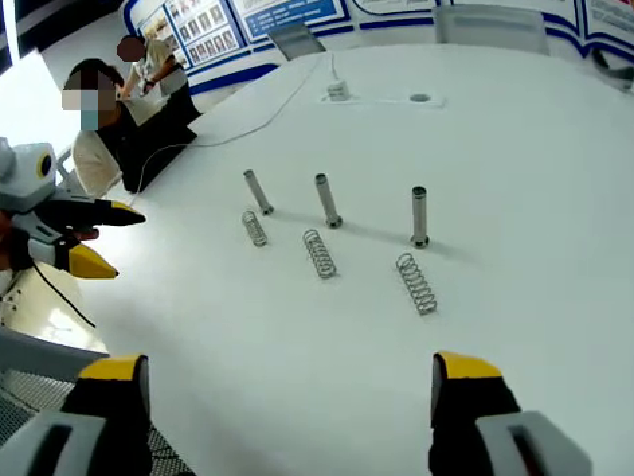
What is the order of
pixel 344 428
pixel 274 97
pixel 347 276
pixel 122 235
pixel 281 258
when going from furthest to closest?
pixel 274 97
pixel 122 235
pixel 281 258
pixel 347 276
pixel 344 428

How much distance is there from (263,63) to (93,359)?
3008 millimetres

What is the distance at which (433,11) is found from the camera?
0.701 m

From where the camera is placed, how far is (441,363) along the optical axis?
9.4cm

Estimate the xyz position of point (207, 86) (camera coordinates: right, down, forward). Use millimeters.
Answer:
(-1400, -1978, 3113)

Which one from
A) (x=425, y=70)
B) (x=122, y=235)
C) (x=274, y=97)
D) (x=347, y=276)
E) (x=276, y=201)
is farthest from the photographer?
(x=274, y=97)

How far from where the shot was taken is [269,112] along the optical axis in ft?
1.959

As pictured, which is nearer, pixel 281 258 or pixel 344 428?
pixel 344 428

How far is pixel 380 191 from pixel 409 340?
0.558ft

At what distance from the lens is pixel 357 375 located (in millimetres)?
176

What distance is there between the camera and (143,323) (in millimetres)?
257

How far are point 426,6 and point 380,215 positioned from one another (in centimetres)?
207.3

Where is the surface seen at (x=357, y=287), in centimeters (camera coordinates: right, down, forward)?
(3.4, 4.0, 22.8)

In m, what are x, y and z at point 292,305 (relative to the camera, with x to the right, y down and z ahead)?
(-0.020, 0.057, 0.232)

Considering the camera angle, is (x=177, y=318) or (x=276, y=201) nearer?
(x=177, y=318)

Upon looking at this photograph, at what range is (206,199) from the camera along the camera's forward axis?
40.0 cm

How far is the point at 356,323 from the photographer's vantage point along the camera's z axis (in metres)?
0.205

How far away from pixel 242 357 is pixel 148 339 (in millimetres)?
117

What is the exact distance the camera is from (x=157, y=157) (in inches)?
21.94

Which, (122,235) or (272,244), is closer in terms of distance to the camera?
(272,244)

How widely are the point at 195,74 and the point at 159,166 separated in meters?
3.403

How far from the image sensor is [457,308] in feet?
0.617

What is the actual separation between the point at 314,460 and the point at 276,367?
0.078 m
